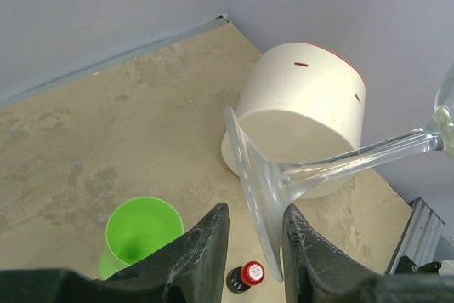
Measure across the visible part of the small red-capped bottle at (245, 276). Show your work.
Actual span: about 3.4 cm
Opposite edges: (240, 266), (250, 287)
Span in the image = sqrt((250 - 240)^2 + (287 - 266)^2) = 23 px
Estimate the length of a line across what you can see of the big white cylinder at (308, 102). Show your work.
Actual span: about 22.2 cm
Opposite edges: (238, 102), (365, 102)
Span in the image = 365 - 238 = 127 px
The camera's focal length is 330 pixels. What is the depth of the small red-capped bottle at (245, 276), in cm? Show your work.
Depth = focal length * actual span / span in the image = 330 * 3.4 / 23 = 48.8 cm
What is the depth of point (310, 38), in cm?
83.2
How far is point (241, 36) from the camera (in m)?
0.888
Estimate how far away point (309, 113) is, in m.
0.479
